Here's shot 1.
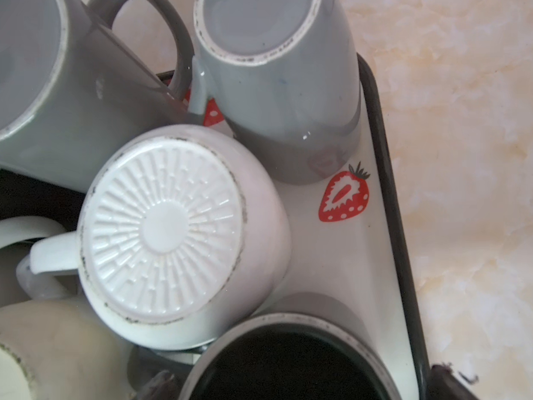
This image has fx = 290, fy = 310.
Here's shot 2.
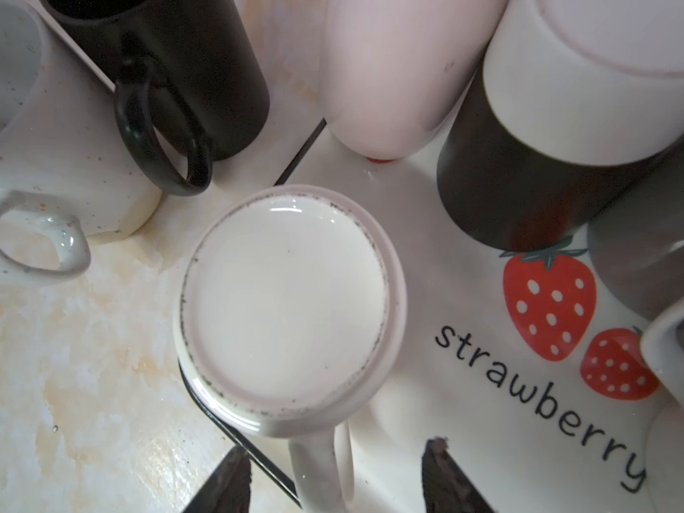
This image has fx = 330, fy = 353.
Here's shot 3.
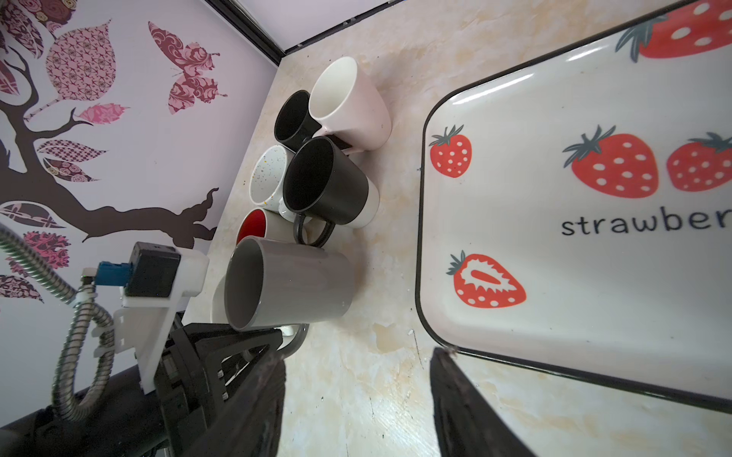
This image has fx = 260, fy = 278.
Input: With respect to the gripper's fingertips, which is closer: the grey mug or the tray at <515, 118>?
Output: grey mug
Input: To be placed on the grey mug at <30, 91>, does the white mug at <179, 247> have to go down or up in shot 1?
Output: up
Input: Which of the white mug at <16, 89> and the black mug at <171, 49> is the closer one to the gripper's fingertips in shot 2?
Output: black mug
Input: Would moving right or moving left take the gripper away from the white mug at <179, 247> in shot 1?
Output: right
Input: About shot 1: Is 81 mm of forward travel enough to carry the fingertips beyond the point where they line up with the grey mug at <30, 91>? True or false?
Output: True.
